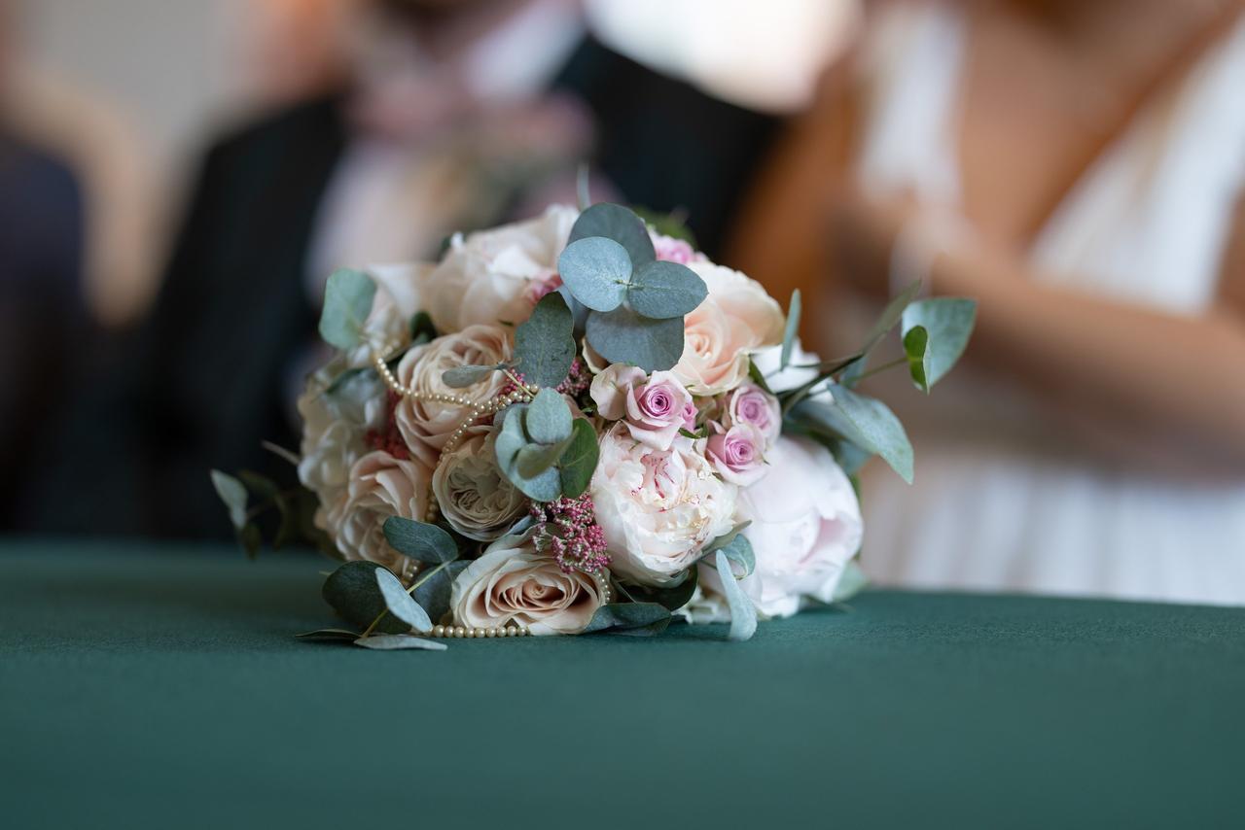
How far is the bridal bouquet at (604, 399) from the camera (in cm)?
50.6
